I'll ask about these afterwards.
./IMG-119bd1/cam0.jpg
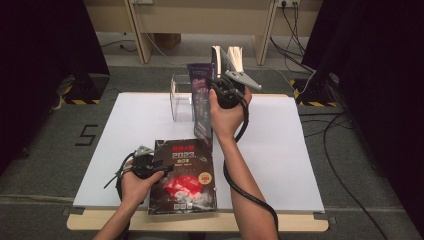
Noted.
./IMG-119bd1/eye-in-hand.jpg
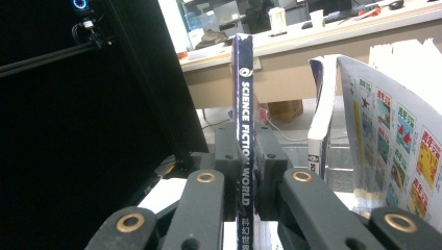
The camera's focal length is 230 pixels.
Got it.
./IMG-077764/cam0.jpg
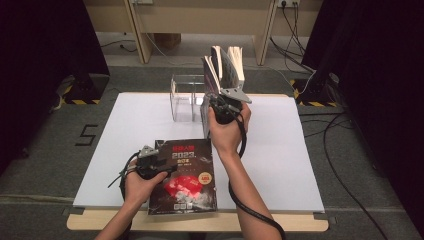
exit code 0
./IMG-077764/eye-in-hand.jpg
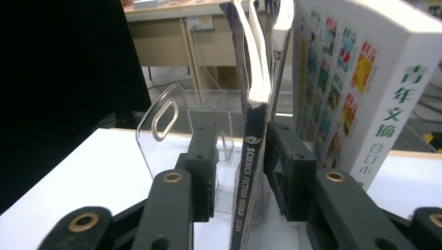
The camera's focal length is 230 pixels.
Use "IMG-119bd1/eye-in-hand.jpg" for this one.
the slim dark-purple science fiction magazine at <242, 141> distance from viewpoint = 9.0 cm.
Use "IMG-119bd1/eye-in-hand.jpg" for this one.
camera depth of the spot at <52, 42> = 109.9 cm.
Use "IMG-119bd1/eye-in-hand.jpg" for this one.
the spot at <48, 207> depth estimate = 106.0 cm.
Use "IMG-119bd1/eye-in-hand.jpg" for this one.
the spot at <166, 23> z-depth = 126.9 cm.
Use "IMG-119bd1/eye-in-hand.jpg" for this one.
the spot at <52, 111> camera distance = 107.8 cm.
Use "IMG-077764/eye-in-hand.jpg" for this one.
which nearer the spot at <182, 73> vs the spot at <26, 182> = The spot at <26, 182>.
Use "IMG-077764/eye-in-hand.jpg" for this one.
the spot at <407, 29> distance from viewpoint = 10.0 cm.
